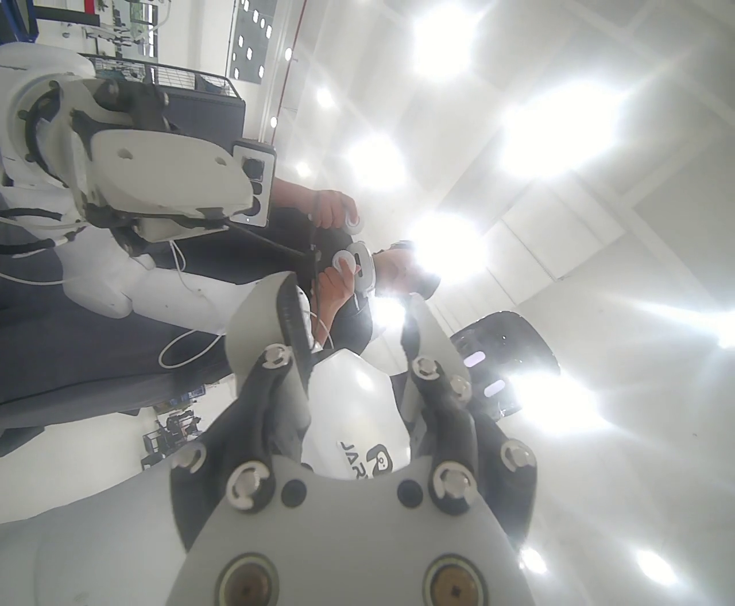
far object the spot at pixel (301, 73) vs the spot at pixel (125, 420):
the spot at pixel (301, 73)
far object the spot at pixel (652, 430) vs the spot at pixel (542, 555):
the spot at pixel (542, 555)
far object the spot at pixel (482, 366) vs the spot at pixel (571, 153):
the spot at pixel (571, 153)
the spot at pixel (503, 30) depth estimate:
13 ft
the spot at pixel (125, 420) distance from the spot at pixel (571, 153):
28 ft
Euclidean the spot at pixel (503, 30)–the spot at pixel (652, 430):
19 ft
